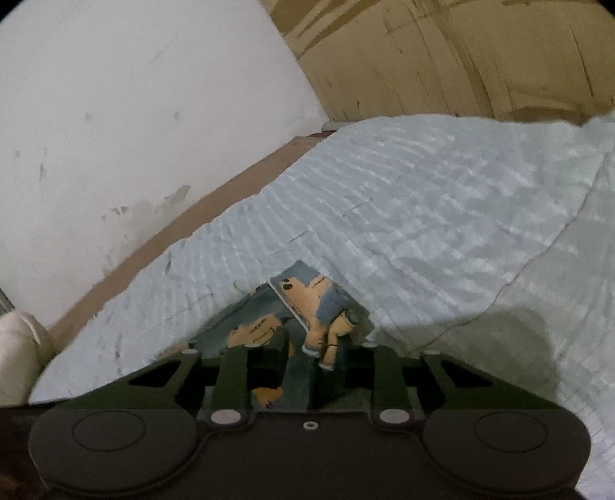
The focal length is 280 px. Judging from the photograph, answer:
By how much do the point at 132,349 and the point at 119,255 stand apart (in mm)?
1234

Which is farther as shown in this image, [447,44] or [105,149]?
[105,149]

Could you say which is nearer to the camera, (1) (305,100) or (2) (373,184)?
(2) (373,184)

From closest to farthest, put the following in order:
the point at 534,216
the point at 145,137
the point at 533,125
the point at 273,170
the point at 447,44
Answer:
the point at 534,216
the point at 533,125
the point at 447,44
the point at 273,170
the point at 145,137

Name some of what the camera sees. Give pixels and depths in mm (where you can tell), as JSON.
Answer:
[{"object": "pants", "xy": [323, 319]}, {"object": "white wall", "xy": [135, 96], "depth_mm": 985}]

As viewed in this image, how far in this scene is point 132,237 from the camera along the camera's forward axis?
49.56 inches

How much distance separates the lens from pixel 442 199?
8.97 inches

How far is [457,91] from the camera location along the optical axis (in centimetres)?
48.6

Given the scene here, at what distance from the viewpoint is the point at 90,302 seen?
1.036 m

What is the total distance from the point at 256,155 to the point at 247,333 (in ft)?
4.102

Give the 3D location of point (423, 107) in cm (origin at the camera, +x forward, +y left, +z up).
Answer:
(63.1, -28.8, 40.4)

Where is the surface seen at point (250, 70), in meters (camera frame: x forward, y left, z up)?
(1.097, 0.285, 0.892)

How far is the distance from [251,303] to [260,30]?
1384 mm

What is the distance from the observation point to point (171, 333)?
29.3 centimetres

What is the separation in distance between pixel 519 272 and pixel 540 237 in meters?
0.032

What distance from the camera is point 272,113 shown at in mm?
1216

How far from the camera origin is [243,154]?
4.147 feet

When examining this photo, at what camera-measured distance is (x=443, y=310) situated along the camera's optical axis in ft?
0.475
